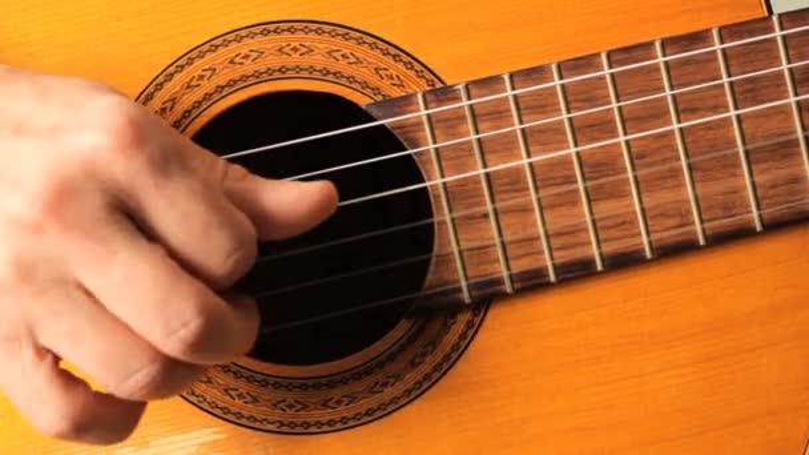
The metal fret at 530,177 and the sound hole at 305,260 sit about 8.2 centimetres from each other.
Of the sound hole at 305,260 and the surface at 170,379, the one sitting further away is the sound hole at 305,260.
The depth of the metal fret at 530,177 is 36.5 centimetres.
Measured from the camera, the surface at 727,103 is 36.3 centimetres away.
